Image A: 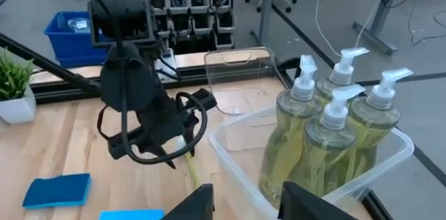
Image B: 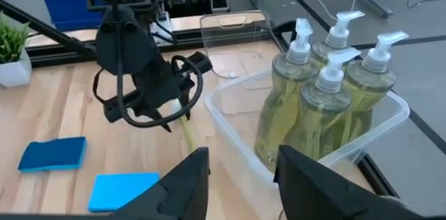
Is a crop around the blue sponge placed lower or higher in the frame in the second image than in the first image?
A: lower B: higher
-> B: higher
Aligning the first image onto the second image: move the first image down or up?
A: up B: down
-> A: up
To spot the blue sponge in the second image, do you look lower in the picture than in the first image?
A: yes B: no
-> B: no
